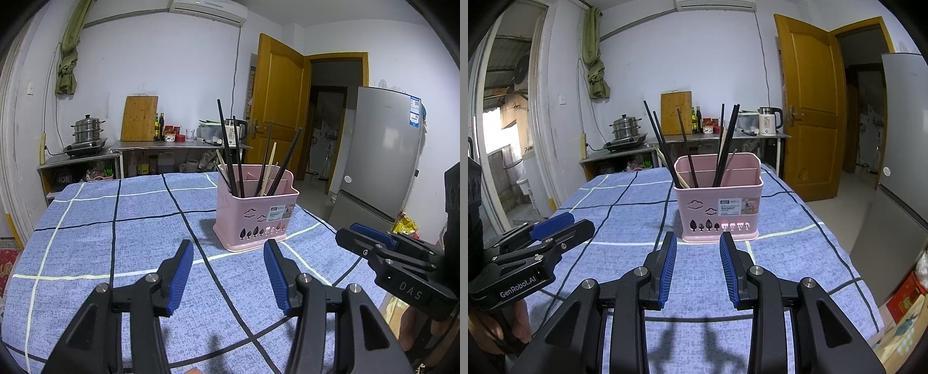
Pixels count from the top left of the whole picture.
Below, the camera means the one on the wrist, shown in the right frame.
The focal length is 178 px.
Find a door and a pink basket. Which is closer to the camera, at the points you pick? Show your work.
Door: pixel (810, 115), depth ~ 128.3 cm
Pink basket: pixel (717, 201), depth ~ 28.6 cm
Comparison: 28.6 < 128.3
Closer: pink basket
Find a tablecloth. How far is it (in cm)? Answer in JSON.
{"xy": [629, 219], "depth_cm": 41.3}
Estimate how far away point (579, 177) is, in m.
1.342
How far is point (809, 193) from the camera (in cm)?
163.8
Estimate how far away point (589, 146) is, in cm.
144.4
